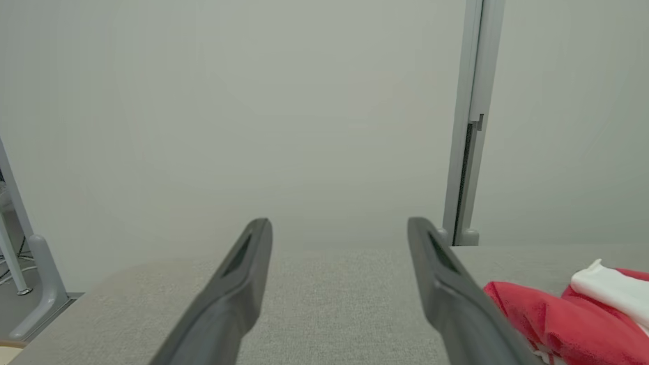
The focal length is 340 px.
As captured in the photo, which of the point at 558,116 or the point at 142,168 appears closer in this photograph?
the point at 558,116

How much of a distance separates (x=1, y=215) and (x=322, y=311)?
103.5 cm

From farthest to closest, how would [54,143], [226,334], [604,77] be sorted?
[54,143] > [604,77] > [226,334]

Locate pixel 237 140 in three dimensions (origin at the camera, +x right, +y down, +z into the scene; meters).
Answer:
(-0.177, -0.084, 0.715)

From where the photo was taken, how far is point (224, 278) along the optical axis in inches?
3.13

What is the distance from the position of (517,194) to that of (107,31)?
87.7cm

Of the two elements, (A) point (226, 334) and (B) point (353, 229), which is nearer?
(A) point (226, 334)

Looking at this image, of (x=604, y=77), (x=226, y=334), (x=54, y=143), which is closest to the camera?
(x=226, y=334)

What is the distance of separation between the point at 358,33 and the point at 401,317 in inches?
20.58

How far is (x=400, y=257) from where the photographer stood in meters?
0.426

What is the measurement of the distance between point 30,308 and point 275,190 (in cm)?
80.8

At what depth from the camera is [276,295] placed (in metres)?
0.356

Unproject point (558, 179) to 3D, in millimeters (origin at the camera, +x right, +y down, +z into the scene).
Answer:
(507, -8, 704)

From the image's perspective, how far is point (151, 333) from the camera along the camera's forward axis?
0.315m

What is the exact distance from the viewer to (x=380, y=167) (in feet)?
2.369

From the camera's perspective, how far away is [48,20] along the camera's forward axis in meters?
0.647

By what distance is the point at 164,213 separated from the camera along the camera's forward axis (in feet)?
2.539

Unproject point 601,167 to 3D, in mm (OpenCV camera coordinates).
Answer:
(594, -35, 689)

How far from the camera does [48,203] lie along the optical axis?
2.541 feet

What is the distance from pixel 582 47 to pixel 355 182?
508 mm

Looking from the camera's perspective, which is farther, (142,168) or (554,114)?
(142,168)

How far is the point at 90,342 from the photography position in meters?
0.313

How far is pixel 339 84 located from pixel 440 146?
24.2 centimetres
